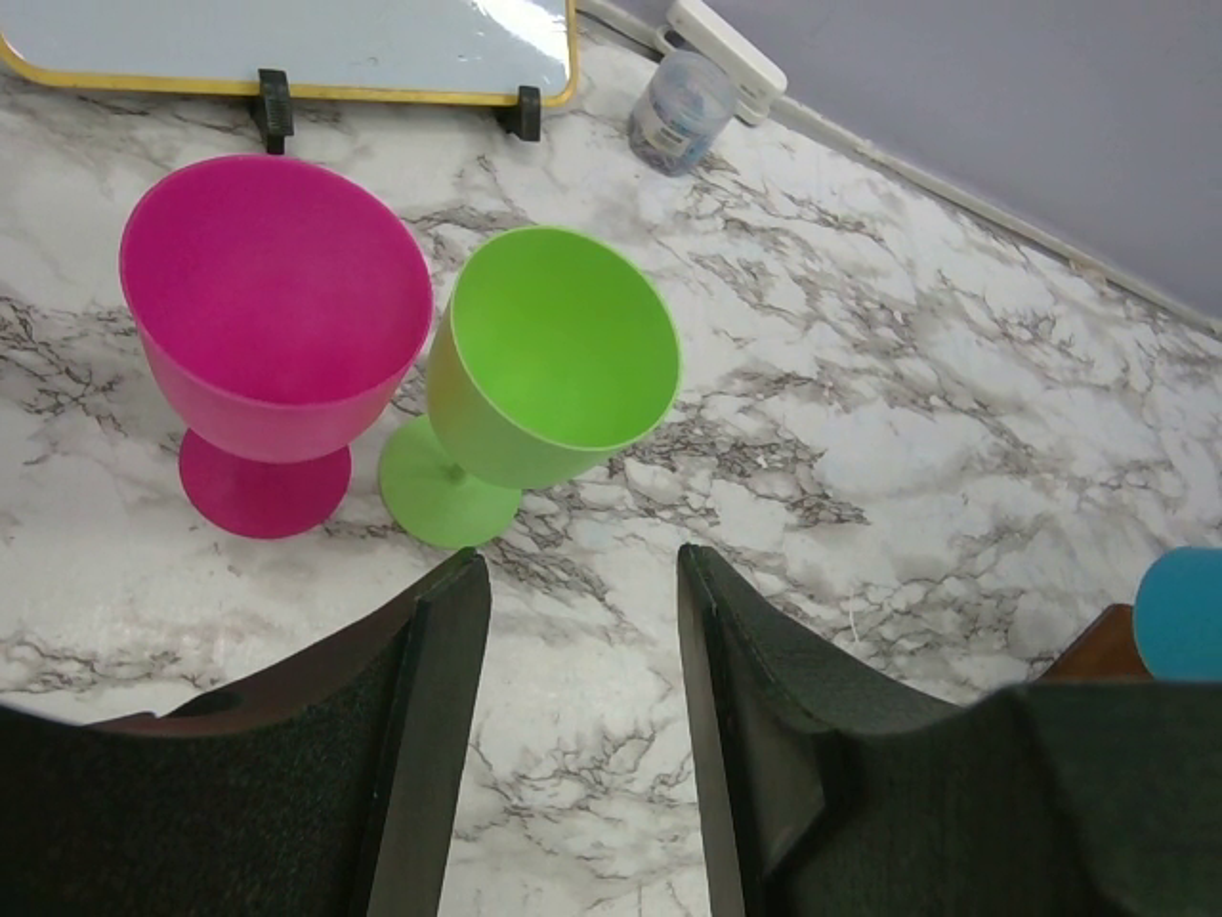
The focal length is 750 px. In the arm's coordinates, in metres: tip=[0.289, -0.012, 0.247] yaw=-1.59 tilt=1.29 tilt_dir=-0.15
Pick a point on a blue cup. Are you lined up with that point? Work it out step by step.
Blue cup: pixel (1177, 610)
Spot straight below the gripper: (382, 681)
Gap right in the picture: about 0.365 m
Gap up in the picture: about 0.035 m
Picture right, in the arm's axes = (cos(yaw), sin(yaw)) = (cos(-1.59), sin(-1.59)) = (-0.019, -1.000)
Picture up, in the arm's axes = (-sin(yaw), cos(yaw)) = (1.000, -0.019)
Move = gap right * picture right + gap up * picture up = 0.365 * (-0.019, -1.000) + 0.035 * (1.000, -0.019) = (0.028, -0.366) m
Target = tip + move = (0.289, -0.012) + (0.028, -0.366) = (0.317, -0.378) m
Distance to move = sqrt(0.028^2 + (-0.366)^2) = 0.367 m
Lined up (within 0.02 m)? 0.367 >= 0.02, so no
